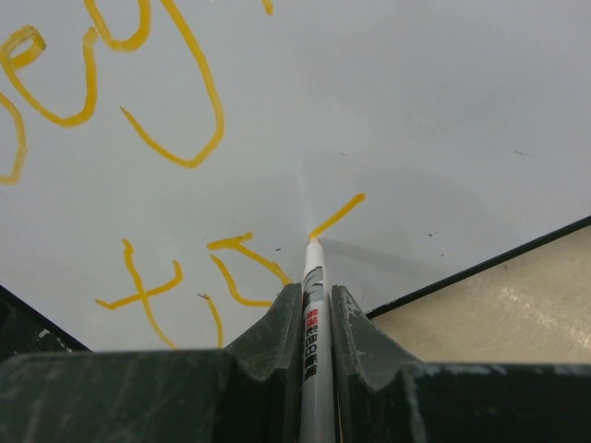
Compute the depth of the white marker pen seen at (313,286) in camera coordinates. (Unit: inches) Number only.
5.3
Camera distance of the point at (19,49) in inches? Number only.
5.7
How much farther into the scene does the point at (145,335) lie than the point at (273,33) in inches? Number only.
3.1
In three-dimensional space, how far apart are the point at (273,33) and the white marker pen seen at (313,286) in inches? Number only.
3.6
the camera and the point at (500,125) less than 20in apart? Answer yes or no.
Yes.
